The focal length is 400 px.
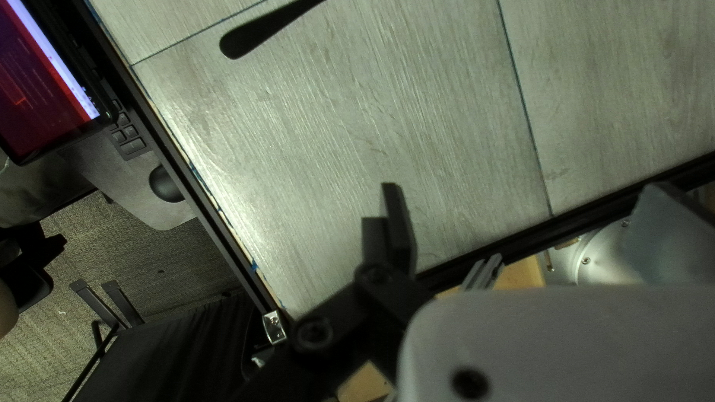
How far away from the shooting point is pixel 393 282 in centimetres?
10.5

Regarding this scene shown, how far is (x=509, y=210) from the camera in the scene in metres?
0.427

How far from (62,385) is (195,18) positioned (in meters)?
1.964

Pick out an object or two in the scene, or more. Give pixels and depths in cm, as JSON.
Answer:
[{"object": "laptop", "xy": [50, 83], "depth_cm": 34.1}]

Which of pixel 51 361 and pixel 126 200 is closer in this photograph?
pixel 126 200

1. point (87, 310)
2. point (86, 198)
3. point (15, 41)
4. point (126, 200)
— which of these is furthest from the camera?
point (87, 310)

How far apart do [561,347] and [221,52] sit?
0.344 meters

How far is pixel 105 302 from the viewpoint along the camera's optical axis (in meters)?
1.511

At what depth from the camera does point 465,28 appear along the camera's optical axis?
351mm

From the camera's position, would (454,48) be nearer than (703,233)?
No

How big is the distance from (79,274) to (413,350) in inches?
67.79

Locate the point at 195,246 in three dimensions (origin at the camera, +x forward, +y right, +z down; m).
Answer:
(1.423, -0.562, 0.171)

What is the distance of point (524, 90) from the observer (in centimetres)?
37.7

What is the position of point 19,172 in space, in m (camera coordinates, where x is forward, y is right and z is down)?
(0.611, -0.510, -0.040)

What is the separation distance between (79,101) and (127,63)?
0.051m

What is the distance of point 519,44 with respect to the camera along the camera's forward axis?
361 mm

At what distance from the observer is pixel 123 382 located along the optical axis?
1152 millimetres

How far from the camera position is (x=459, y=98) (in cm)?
37.5
